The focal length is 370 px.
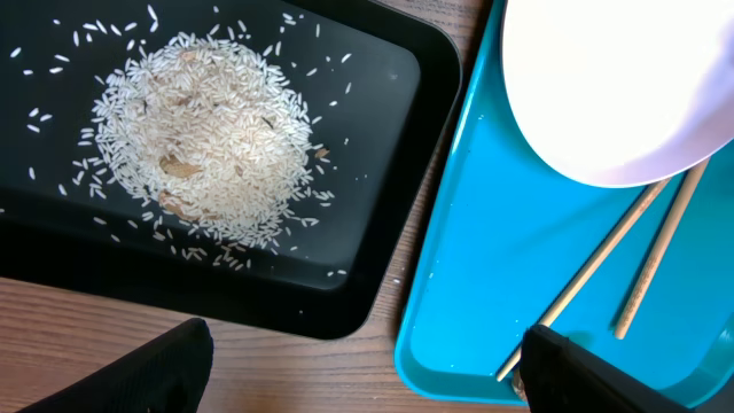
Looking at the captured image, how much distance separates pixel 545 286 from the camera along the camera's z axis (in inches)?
11.06

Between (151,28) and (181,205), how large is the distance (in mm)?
98

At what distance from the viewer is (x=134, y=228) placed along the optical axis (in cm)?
22.9

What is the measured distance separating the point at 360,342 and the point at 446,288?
0.078 m

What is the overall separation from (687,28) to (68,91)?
1.169ft

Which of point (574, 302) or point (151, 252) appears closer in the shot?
point (151, 252)

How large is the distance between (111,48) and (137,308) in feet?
0.538

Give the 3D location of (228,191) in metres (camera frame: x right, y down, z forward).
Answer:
(-0.082, -0.010, 0.220)

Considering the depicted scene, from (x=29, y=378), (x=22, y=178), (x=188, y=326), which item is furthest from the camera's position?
(x=29, y=378)

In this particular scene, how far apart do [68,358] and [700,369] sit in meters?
0.516

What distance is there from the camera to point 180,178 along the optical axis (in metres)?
0.216

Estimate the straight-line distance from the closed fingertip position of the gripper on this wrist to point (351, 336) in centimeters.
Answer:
19.7

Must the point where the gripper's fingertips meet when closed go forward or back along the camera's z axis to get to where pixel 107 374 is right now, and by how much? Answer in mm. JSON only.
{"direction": "back", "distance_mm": 32}

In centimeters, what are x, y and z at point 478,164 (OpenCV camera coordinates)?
(7.1, -2.8, 24.0)

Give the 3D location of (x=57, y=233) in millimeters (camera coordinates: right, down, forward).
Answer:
(-188, 16, 223)

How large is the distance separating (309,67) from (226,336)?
195 mm

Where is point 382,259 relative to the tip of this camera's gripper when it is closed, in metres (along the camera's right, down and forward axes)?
(0.009, -0.003, 0.126)

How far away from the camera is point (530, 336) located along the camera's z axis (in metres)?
0.092

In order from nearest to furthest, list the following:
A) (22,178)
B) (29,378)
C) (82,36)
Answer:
(82,36) < (22,178) < (29,378)

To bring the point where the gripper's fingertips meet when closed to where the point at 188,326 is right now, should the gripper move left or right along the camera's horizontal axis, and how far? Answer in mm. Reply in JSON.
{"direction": "left", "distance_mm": 40}

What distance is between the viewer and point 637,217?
0.263 meters

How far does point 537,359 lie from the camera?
8.7 centimetres

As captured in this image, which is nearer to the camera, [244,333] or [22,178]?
[22,178]

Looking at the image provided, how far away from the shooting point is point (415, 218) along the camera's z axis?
0.251m

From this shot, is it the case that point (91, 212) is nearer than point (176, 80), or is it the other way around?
point (176, 80)

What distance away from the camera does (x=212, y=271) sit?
0.797 ft

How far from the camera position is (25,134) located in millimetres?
203
